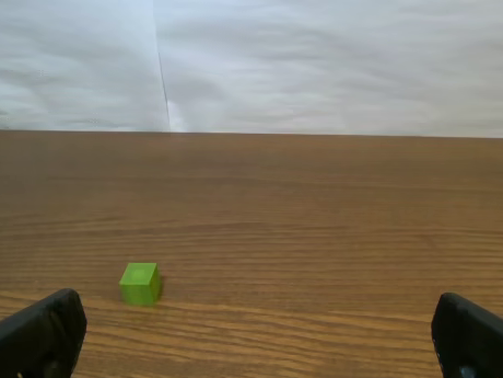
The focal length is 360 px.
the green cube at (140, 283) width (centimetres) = 3
